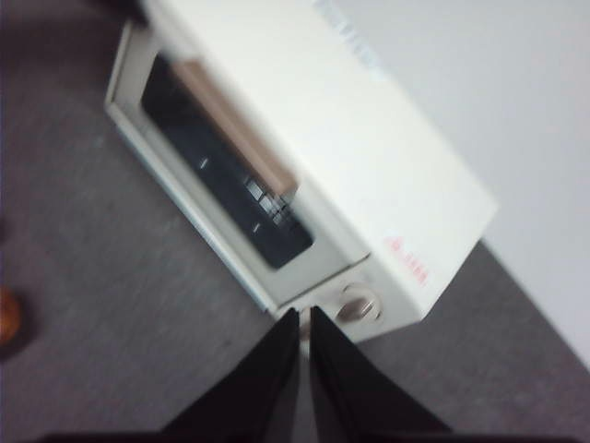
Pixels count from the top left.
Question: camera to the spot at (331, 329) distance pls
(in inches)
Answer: about 4.1 in

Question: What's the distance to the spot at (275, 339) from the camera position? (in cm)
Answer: about 9.8 cm

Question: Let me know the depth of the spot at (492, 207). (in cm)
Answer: about 44.8 cm

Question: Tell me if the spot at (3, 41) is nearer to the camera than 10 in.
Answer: no

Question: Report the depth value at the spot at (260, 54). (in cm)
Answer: about 35.8 cm

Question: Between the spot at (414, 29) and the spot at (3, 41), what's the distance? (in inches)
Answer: about 22.4 in

